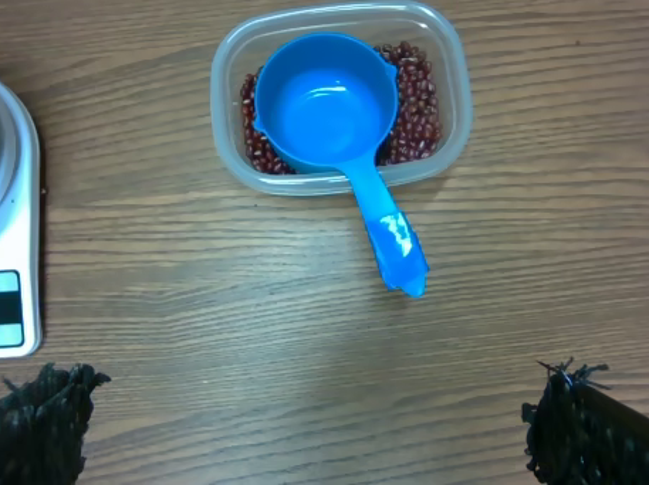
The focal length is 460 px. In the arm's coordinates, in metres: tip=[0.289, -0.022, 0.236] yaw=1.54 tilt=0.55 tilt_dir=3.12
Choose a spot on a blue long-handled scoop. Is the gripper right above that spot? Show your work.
Blue long-handled scoop: pixel (323, 104)
Where the gripper would land: (322, 314)
Offset right in the picture ≈ 0.000 m
Offset up in the picture ≈ 0.150 m
Picture right, in the arm's axes = (cos(yaw), sin(yaw)) = (cos(1.54), sin(1.54)) = (0.031, 1.000)
Picture up, in the arm's axes = (-sin(yaw), cos(yaw)) = (-1.000, 0.031)
Move = offset right × picture right + offset up × picture up = 0.000 × (0.031, 1.000) + 0.150 × (-1.000, 0.031) = (-0.150, 0.005) m
New position = tip + move = (0.289, -0.022) + (-0.150, 0.005) = (0.139, -0.017) m
Length of the move = √((-0.150)² + 0.005²) = 0.150 m
Lined up (within 0.02 m)? 0.150 ≥ 0.02, so no
